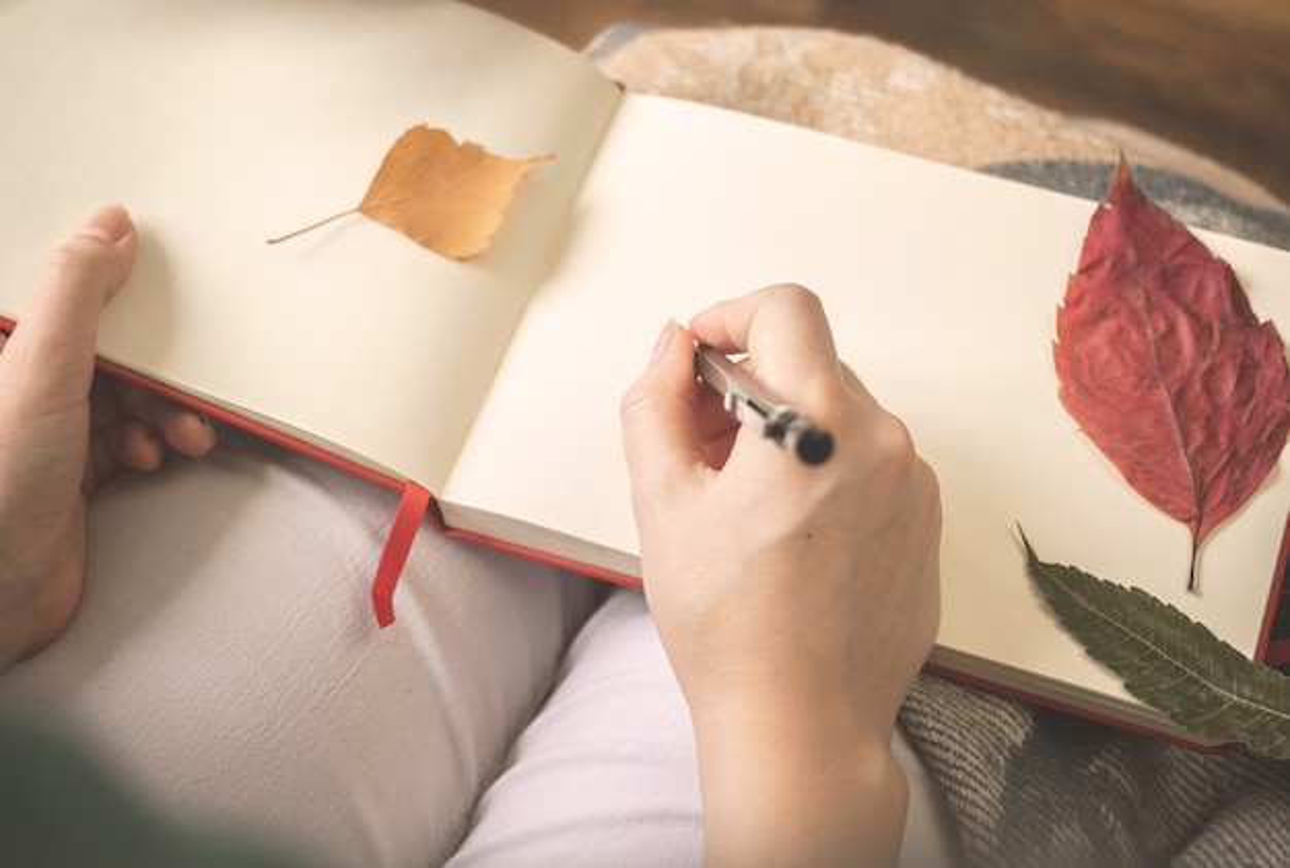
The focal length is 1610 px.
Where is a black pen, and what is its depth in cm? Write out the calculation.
Pixel: (761, 407)
Endpoints: (695, 355), (827, 458)
Span in the image = sqrt((827 - 695)**2 + (458 - 355)**2) = 167 px
Actual span ~ 4.3 cm
Depth = focal length * actual span / span in the image = 1610 * 4.3 / 167 = 41.5 cm
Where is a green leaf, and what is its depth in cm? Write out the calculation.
Pixel: (1169, 658)
Endpoints: (1027, 563), (1288, 737)
Span in the image = sqrt((1288 - 1027)**2 + (737 - 563)**2) = 314 px
Actual span ~ 8.8 cm
Depth = focal length * actual span / span in the image = 1610 * 8.8 / 314 = 45.1 cm
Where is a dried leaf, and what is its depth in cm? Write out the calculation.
Pixel: (439, 192)
Endpoints: (270, 240), (551, 157)
Span in the image = sqrt((551 - 270)**2 + (240 - 157)**2) = 293 px
Actual span ~ 9.4 cm
Depth = focal length * actual span / span in the image = 1610 * 9.4 / 293 = 51.7 cm
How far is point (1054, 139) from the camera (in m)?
0.637
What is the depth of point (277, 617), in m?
0.489
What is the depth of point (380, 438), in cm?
48.1
